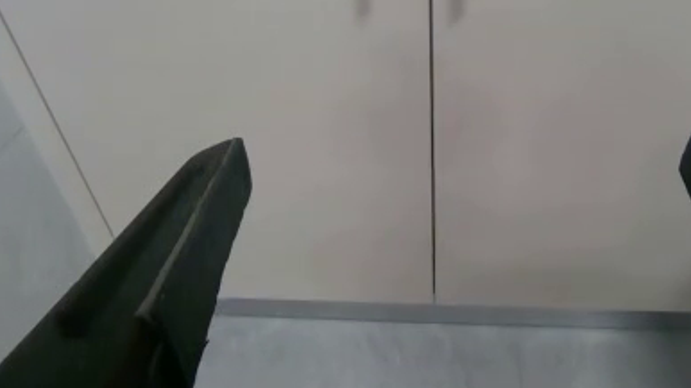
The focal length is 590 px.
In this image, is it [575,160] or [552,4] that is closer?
[552,4]

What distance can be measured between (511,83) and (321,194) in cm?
23.6

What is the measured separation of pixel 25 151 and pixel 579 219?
57.2 centimetres

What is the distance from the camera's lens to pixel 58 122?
24.56 inches

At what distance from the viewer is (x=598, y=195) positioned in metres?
0.59

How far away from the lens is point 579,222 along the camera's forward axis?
24.28 inches

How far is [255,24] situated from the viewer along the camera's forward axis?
1.689ft

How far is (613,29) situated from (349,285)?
0.43 metres

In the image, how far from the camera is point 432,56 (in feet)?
1.67

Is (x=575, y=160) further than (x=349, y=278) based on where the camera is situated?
No

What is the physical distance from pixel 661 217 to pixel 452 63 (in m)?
0.29

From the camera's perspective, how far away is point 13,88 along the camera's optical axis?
60.1 centimetres

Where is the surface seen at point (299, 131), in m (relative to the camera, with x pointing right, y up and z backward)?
(-0.043, 0.062, -0.587)

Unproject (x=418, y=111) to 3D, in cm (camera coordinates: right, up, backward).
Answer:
(6.8, 7.8, -55.1)

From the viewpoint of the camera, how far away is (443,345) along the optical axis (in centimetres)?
83.6

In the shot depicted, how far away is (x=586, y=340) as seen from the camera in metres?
0.81

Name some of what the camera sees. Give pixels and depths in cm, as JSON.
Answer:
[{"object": "cabinet doors", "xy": [432, 67], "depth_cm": 51.5}]

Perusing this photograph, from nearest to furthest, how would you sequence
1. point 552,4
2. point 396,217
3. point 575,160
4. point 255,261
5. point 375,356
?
point 552,4
point 575,160
point 396,217
point 255,261
point 375,356
